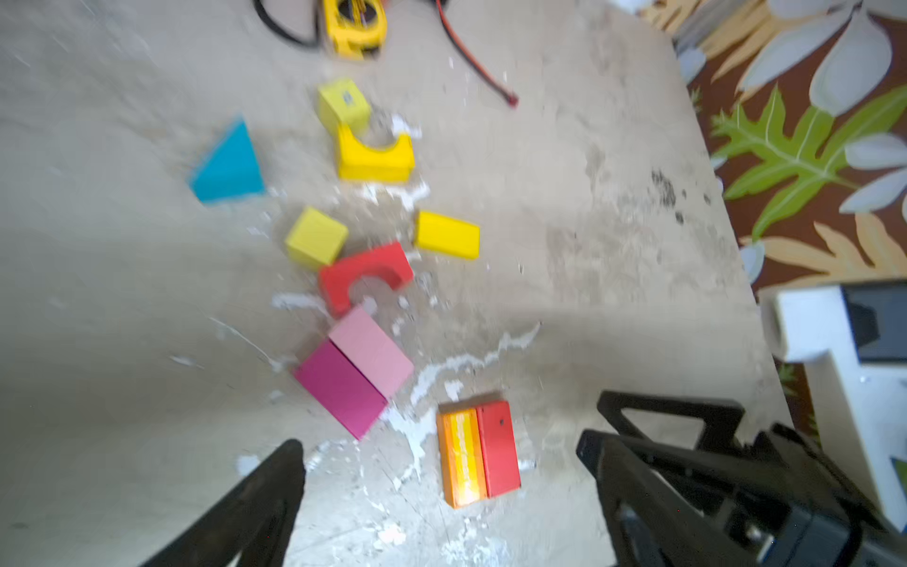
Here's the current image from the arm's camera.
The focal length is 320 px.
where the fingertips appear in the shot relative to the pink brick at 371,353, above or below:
below
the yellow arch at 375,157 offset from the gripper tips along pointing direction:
20.4 centimeters
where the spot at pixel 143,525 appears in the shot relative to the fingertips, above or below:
below
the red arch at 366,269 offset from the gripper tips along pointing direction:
14.8 centimeters
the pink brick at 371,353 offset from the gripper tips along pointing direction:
12.0 centimeters
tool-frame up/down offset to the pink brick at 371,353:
down 5.8 centimeters
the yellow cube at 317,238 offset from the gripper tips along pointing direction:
14.5 centimeters
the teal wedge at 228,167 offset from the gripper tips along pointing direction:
15.5 centimeters
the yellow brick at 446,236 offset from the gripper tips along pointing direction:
20.2 centimeters
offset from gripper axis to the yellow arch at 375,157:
left 5.7 centimeters, then up 5.6 centimeters
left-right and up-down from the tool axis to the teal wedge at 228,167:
left 14.2 centimeters, then up 5.6 centimeters
